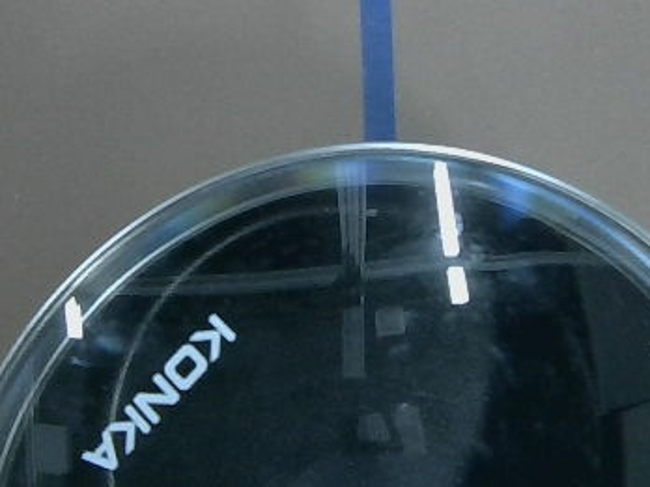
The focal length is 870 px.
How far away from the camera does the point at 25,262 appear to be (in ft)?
0.872

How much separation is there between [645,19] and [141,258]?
17.6 cm

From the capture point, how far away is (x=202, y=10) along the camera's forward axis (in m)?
0.263

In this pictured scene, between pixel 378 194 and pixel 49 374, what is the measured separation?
84 mm

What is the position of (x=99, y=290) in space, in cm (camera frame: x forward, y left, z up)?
(19.5, 5.0, -1.0)

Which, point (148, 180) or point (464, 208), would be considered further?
point (148, 180)

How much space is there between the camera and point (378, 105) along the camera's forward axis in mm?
267

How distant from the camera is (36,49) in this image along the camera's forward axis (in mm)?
263

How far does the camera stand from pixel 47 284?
0.874ft

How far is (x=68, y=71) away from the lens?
263mm

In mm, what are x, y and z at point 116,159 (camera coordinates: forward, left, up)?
(265, 64, 26)

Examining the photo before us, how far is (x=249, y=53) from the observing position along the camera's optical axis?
0.264m

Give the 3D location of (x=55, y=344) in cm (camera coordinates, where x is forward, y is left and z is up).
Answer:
(19.4, 5.9, -2.2)

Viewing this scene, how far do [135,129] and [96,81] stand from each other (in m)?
0.019

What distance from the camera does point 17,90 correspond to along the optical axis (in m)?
0.263

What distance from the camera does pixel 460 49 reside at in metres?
0.266

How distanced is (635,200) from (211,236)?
0.468ft

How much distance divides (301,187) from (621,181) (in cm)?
12.1

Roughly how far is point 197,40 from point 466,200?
10.7 cm

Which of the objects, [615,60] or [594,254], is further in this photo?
[615,60]

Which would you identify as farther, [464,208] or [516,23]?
[516,23]
